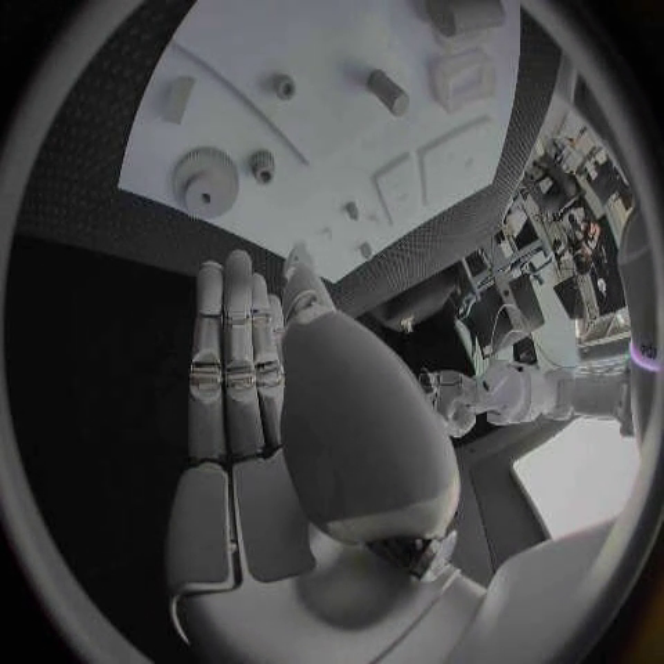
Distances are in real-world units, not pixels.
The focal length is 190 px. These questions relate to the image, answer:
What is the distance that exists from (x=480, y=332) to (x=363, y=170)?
1223mm

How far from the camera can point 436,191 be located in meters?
0.235

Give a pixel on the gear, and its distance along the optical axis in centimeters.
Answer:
(202, 179), 12.3 centimeters

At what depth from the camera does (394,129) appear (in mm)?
138

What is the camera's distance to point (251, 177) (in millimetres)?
148

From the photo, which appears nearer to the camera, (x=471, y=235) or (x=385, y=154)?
(x=385, y=154)

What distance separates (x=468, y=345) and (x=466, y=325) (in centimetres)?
16.2

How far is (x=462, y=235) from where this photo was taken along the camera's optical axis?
406mm

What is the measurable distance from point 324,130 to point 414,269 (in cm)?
47.9

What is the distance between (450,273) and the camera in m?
1.194

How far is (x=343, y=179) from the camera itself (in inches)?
7.36

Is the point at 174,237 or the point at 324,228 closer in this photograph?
the point at 174,237

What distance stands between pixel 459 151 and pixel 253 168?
0.849ft

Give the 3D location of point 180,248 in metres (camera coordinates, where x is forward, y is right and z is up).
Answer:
(0.178, -0.180, 0.082)

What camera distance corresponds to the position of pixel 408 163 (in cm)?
17.9

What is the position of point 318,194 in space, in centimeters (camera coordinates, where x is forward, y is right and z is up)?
(19.6, -0.9, 12.8)

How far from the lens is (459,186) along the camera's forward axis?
0.230 m

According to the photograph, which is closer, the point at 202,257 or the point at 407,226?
the point at 202,257
